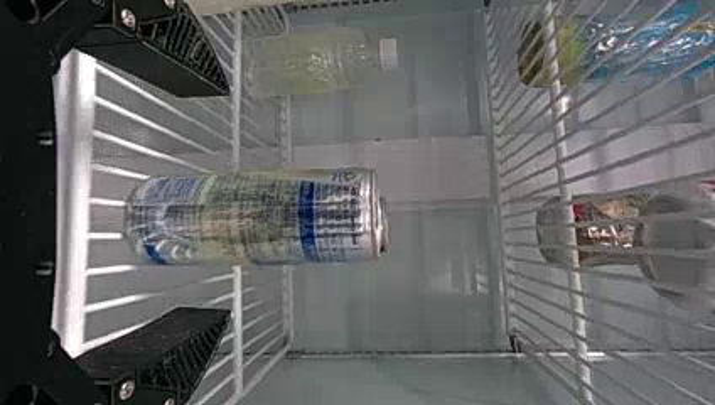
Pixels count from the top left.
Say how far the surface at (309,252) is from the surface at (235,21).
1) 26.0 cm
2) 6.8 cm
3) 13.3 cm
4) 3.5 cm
1)
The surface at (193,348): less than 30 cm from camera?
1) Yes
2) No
1)
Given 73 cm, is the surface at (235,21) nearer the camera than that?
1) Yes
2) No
1)
